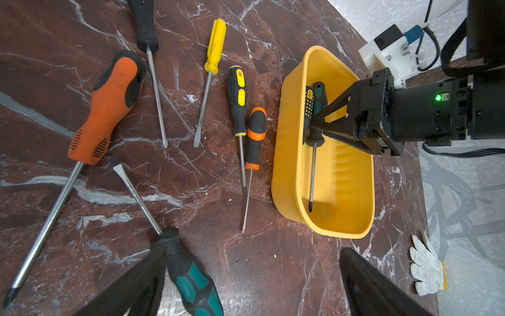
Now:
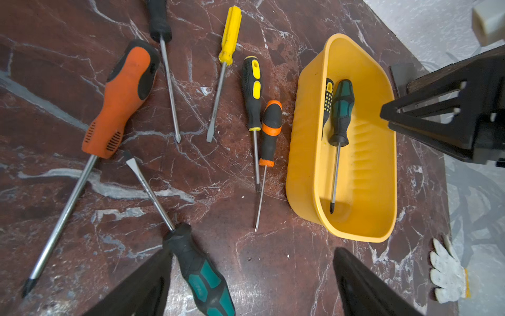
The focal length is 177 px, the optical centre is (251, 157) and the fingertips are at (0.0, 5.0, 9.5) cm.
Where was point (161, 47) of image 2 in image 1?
[148, 57]
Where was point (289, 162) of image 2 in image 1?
[274, 166]
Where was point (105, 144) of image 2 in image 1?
[91, 151]
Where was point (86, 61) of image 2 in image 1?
[72, 70]
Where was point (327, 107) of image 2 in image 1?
[308, 112]
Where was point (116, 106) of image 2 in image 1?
[103, 113]
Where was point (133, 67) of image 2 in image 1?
[120, 76]
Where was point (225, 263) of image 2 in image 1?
[213, 265]
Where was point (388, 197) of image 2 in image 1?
[367, 195]
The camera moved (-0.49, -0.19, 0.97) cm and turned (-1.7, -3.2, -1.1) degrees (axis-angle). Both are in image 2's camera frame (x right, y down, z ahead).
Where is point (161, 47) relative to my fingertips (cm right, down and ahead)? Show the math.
In image 1: (148, 57)
Lens distortion: small
Corrected for the turn = (148, 57) rotated by (1.7, 3.2, 1.1) degrees = (161, 51)
Parallax in y = 51 - 47 = 4 px, too small to triangulate
Estimated depth: about 17.7 cm
Right of the camera: about -8.9 cm
Down from the camera: about -10.3 cm
From the fingertips = (right, down, depth) - fingertips = (-8.9, -10.3, 17.7) - (0.0, 5.0, 9.5) = (-8.9, -15.3, 8.2) cm
Would the fingertips close on that exact spot? no
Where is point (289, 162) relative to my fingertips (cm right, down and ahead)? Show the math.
In image 1: (274, 166)
Lens distortion: small
Corrected for the turn = (274, 166) rotated by (1.7, 3.2, 1.1) degrees = (284, 161)
Parallax in x = 284 - 289 = -5 px, too small to triangulate
Estimated depth: about 23.5 cm
Right of the camera = (x - centre x) * depth / focal length = (289 - 251) * 23.5 / 177 = 5.0 cm
Down from the camera = (y - centre y) * depth / focal length = (162 - 157) * 23.5 / 177 = 0.7 cm
From the fingertips = (right, down, depth) - fingertips = (5.0, 0.7, 23.5) - (0.0, 5.0, 9.5) = (5.0, -4.3, 14.0) cm
Would the fingertips close on that exact spot? no
